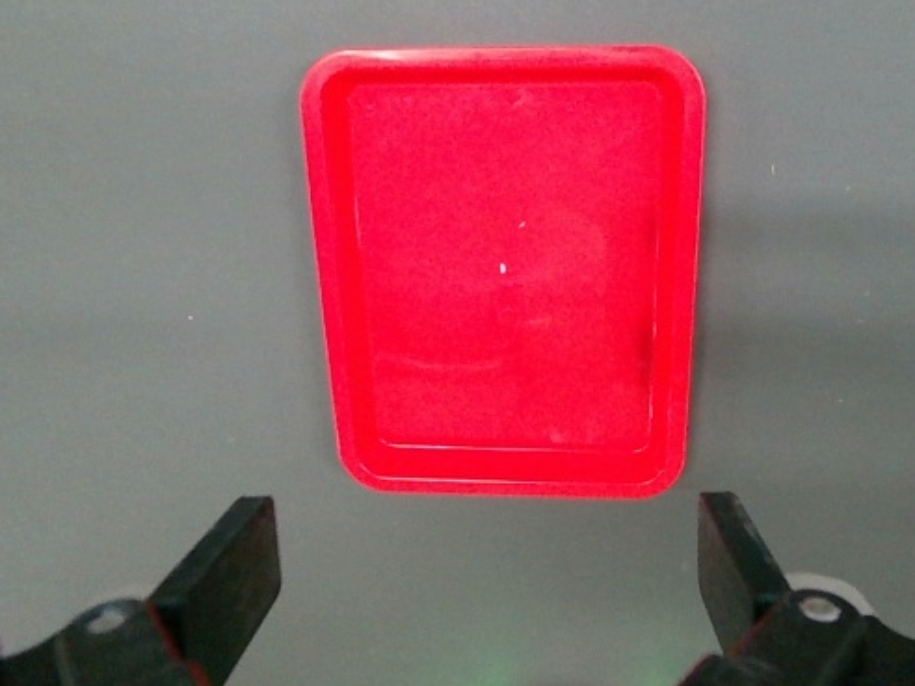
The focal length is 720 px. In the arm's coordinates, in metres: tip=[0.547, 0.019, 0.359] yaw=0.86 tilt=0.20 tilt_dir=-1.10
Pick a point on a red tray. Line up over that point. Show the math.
Red tray: pixel (324, 281)
Going straight down, the gripper lands at: (560, 215)
Offset right in the image ~ -0.170 m
Offset up in the image ~ -0.043 m
Image right, in the arm's axes = (cos(yaw), sin(yaw)) = (cos(0.86), sin(0.86)) = (0.652, 0.758)
Image up, in the arm's axes = (-sin(yaw), cos(yaw)) = (-0.758, 0.652)
Move = offset right * image right + offset up * image up = -0.170 * (0.652, 0.758) + (-0.043) * (-0.758, 0.652) = (-0.078, -0.157) m
New position = tip + move = (0.547, 0.019) + (-0.078, -0.157) = (0.469, -0.138) m
Length of the move = sqrt((-0.078)**2 + (-0.157)**2) = 0.175 m
Lined up already (within 0.02 m)? 0.175 >= 0.02, so no
